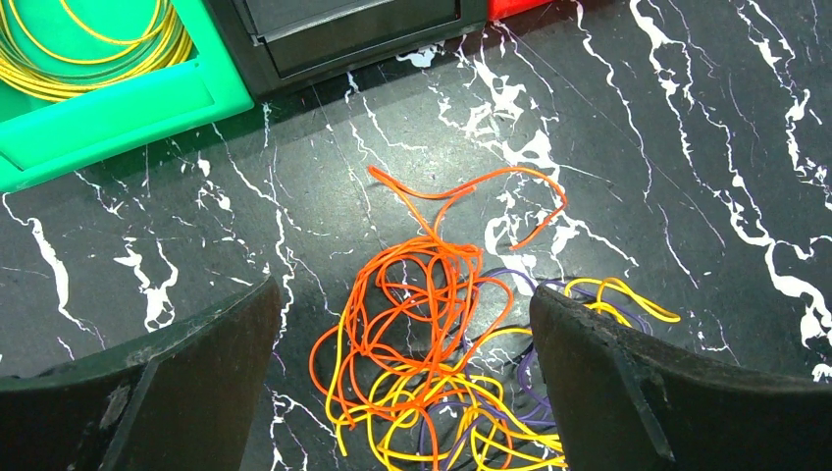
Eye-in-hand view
If we only count the gripper's forward direction, how far is the green bin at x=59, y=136 from the fingertips? [centimeters] No need to be exact. Answer: About 7 centimeters, forward only.
Which direction, left or right, aligns the end effector with the green bin? Answer: Left, no doubt.
